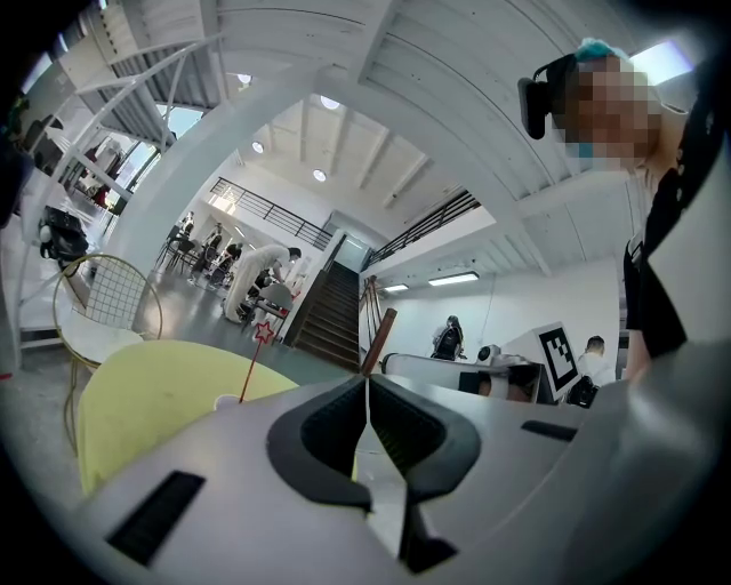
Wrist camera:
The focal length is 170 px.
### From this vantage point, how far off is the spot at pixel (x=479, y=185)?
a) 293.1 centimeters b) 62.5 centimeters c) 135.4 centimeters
c)

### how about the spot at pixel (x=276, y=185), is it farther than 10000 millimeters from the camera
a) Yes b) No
b)

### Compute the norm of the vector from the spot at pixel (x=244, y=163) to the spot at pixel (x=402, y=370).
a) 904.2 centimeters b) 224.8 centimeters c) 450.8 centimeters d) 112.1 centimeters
a)

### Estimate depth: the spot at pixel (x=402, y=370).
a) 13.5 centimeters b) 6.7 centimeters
a)

